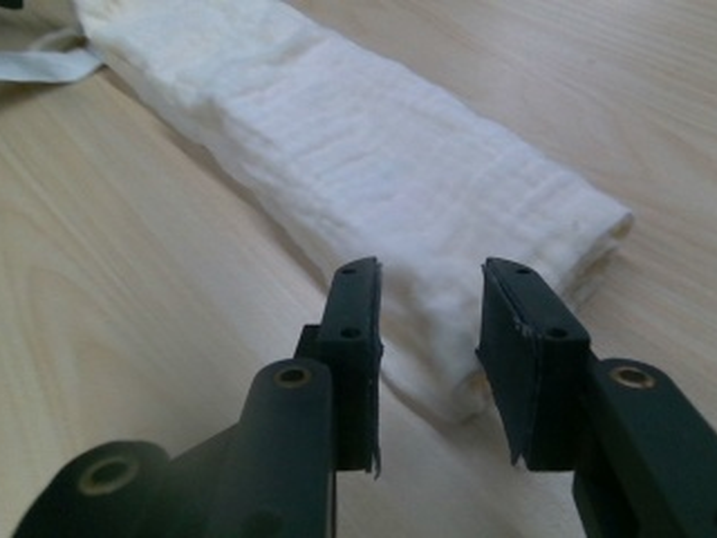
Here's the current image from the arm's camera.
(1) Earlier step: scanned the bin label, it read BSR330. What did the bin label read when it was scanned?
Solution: The bin label read BSR330.
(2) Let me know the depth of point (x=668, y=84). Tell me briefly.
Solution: 17.6 centimetres from the camera.
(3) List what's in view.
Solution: A folded white cloth, a pale strap-like piece at the upper left, a wood-grain surface and two dark gripper fingers.
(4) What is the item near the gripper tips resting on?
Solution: The folded white cloth is lying on a light wood-grain surface.
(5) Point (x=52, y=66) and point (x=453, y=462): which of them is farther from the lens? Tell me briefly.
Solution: Looks like point (x=52, y=66).
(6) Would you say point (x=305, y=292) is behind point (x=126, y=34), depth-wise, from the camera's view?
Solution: No
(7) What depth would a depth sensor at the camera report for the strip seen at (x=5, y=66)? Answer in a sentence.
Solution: I'd estimate 24.0 centimetres.
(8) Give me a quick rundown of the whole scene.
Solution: A folded white cloth lies diagonally across a light wood-grain surface. Two dark gripper fingers come in from the bottom, open around the near corner of the cloth. A pale strap-like piece is partly visible at the upper left.
